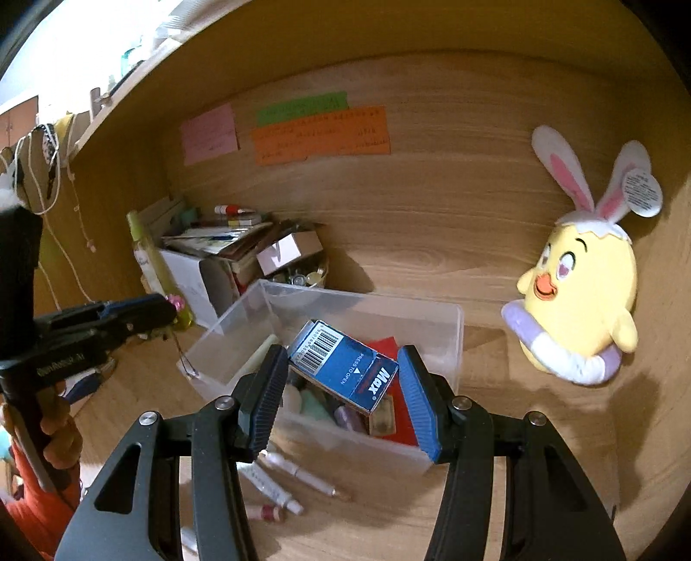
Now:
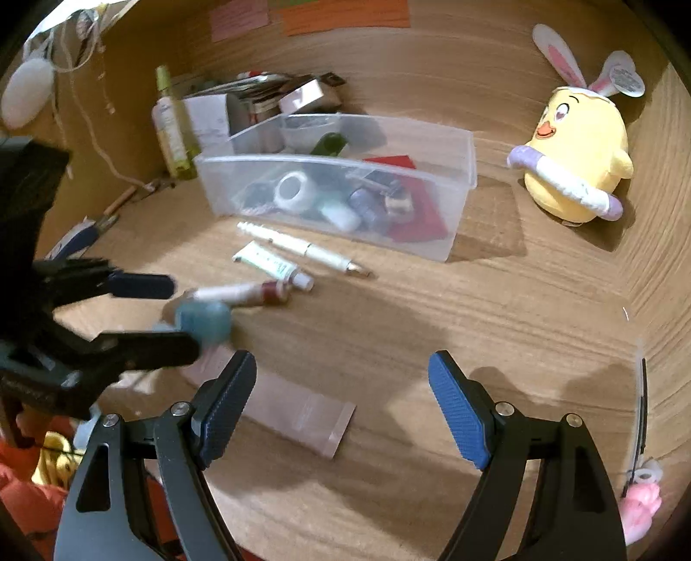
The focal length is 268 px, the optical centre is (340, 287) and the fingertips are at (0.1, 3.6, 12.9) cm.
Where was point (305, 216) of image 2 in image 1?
[292, 429]
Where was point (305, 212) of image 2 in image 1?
[292, 425]
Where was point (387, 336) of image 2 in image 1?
[365, 551]
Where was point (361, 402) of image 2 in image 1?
out of view
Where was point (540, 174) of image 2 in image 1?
[534, 354]
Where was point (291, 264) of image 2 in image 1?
[283, 492]
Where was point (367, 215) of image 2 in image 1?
[350, 433]
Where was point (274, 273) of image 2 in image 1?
[271, 497]
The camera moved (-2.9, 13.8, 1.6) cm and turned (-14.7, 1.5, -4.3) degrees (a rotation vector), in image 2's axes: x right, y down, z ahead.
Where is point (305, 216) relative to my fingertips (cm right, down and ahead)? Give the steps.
In image 1: (292, 429)
Lens distortion: too large to triangulate
Depth by eye ≈ 23.4 cm
Right of the camera ≈ -3.2 cm
Down from the camera ≈ -6.4 cm
Offset = (right, down, depth) − fingertips = (-3.2, -6.4, 23.4) − (0.1, 3.6, 12.9) = (-3.3, -10.0, 10.5) cm
If I closed now, would that point be between the fingertips? no
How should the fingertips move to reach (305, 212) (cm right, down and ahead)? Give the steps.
In image 1: (292, 425)
Lens distortion: too large to triangulate
Depth by eye ≈ 22.9 cm
Right of the camera ≈ -3.1 cm
Down from the camera ≈ -6.6 cm
Offset = (right, down, depth) − fingertips = (-3.1, -6.6, 22.9) − (0.1, 3.6, 12.9) = (-3.2, -10.2, 10.0) cm
If I closed now, would that point be between the fingertips? no
